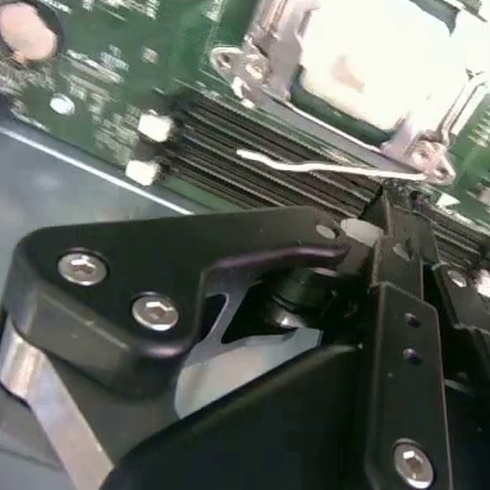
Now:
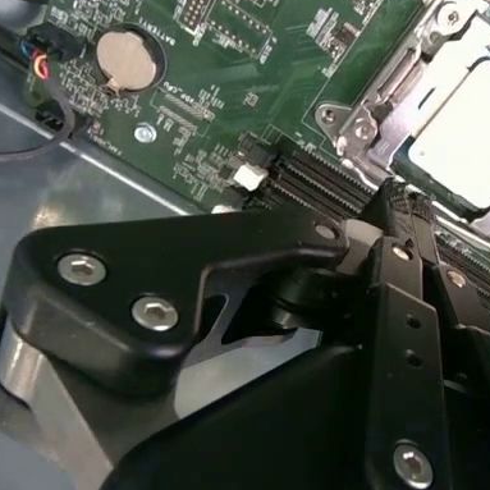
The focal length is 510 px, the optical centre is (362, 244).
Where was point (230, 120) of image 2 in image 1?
[136, 79]
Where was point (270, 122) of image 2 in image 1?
[172, 75]
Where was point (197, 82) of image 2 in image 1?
[97, 45]
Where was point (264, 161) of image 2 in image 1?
[167, 111]
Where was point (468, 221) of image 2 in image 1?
[378, 148]
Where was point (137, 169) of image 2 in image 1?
[64, 142]
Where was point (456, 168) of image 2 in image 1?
[350, 91]
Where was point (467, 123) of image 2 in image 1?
[349, 42]
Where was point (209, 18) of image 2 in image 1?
out of view
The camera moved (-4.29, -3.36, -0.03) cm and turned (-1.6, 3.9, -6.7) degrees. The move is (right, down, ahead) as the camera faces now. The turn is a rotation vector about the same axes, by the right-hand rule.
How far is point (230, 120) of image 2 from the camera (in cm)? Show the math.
In image 1: (136, 79)
Lens distortion: small
Corrected for the turn = (136, 79) rotated by (1.6, -3.9, 6.7) degrees = (113, 29)
Disparity in x = 113 - 230 = -117 px
Pixels from centre = 113 - 362 = -249 px
Depth = (focal length * move right - pixels from centre * move ahead) / disparity = (510 * (-4.29) - (-249) * (-0.03)) / (-117) = (-2187.9 - 7.47) / (-117) = -2195.37 / (-117) = 18.8 cm
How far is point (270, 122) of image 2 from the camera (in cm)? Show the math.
In image 1: (172, 75)
Lens distortion: small
Corrected for the turn = (172, 75) rotated by (1.6, -3.9, 6.7) degrees = (152, 30)
Disparity in x = 152 - 270 = -118 px
Pixels from centre = 152 - 362 = -210 px
Depth = (focal length * move right - pixels from centre * move ahead) / disparity = (510 * (-4.29) - (-210) * (-0.03)) / (-118) = (-2187.9 - 6.3) / (-118) = -2194.2 / (-118) = 18.6 cm
